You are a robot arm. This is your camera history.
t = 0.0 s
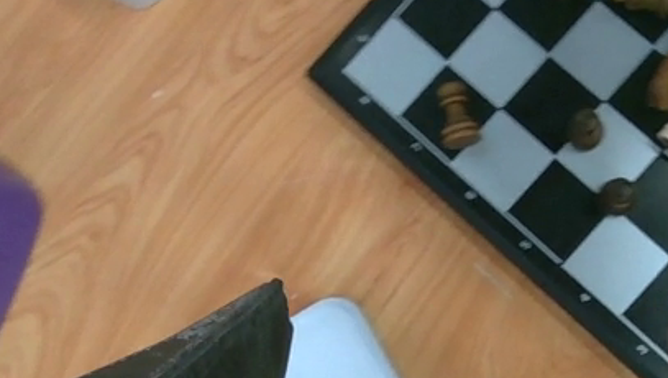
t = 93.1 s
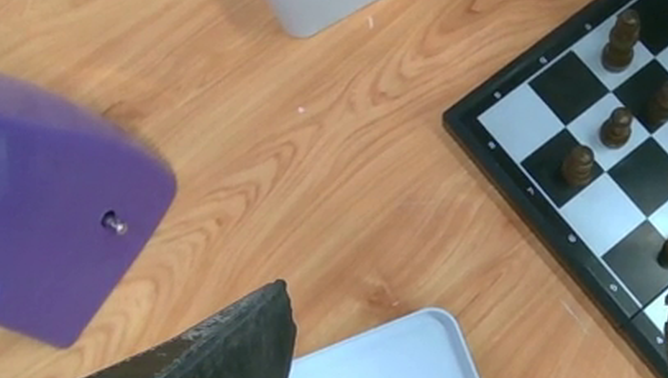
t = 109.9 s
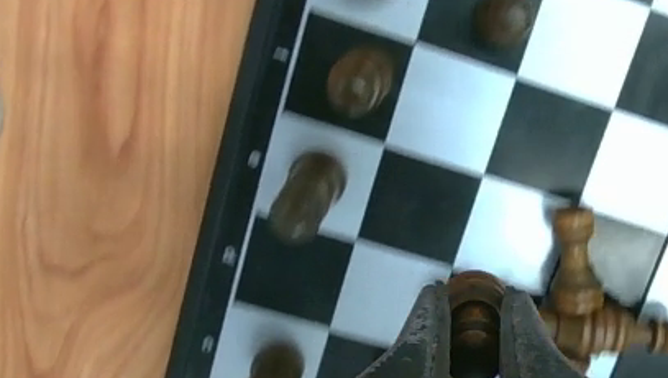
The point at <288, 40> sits 215 millimetres from the camera.
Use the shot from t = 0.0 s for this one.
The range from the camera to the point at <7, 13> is 398 millimetres.
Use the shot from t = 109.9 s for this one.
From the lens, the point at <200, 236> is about 233 millimetres away.
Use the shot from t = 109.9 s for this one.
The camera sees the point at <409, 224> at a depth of 222 millimetres.
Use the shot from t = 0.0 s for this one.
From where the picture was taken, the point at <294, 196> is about 341 millimetres away.
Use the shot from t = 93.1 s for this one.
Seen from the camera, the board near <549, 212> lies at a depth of 344 millimetres.
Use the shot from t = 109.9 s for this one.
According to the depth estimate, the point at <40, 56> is 242 millimetres from the camera.
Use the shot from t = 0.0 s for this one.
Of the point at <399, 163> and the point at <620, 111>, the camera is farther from the point at <399, 163>.
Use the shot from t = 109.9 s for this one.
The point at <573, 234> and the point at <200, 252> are 115 millimetres apart.
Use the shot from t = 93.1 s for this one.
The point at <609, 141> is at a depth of 343 millimetres.
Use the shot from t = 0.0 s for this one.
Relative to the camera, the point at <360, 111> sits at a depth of 321 millimetres.
